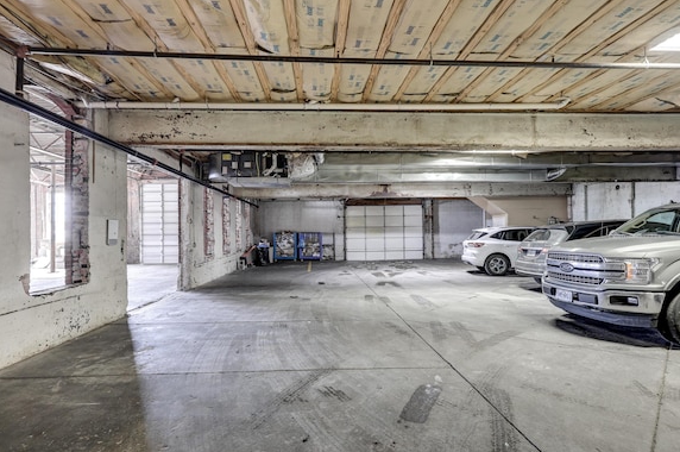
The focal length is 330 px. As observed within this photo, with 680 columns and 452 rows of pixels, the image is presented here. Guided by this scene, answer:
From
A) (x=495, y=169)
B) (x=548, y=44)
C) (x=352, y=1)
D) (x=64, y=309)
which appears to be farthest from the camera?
(x=495, y=169)

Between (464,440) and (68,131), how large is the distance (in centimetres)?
611

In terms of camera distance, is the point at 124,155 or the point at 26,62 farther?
the point at 124,155

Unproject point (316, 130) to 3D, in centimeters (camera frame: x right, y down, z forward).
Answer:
(-36, -150, 523)

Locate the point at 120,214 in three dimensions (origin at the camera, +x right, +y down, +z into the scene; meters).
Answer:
(-3.65, -0.19, 5.50)

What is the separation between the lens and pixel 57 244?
15088 mm

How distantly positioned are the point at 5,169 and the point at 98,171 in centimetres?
152

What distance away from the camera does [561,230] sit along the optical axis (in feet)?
23.5

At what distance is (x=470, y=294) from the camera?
24.0 feet

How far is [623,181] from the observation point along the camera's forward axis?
10.0m

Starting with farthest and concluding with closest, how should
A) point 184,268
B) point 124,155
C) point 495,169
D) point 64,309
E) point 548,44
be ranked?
point 495,169 > point 184,268 > point 124,155 > point 64,309 > point 548,44

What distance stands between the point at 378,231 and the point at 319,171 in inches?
327

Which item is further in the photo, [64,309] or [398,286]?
[398,286]

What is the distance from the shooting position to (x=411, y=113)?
5327 millimetres

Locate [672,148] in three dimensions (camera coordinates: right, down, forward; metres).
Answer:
(5.51, -1.29, 5.58)

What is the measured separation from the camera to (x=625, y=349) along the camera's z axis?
3.81 m

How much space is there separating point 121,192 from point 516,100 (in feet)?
21.2

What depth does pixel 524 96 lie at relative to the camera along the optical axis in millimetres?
4871

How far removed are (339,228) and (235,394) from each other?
1416 cm

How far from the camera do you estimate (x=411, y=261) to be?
1599 cm

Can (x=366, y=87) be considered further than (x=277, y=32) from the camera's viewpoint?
Yes

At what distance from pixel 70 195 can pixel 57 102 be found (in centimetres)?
123

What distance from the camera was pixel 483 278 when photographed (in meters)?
9.64
